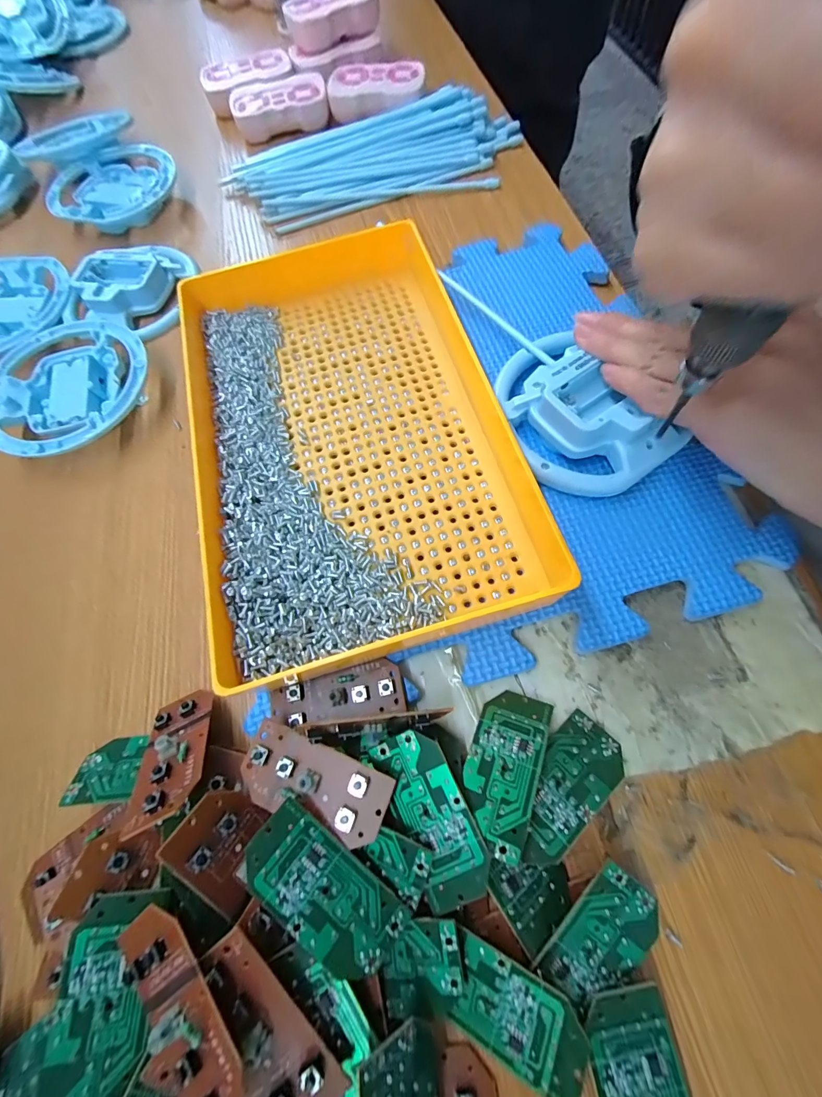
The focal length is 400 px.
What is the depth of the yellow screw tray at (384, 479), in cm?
21.9
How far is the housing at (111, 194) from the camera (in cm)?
34.3
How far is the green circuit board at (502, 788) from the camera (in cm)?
16.6
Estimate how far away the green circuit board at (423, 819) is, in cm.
15.4
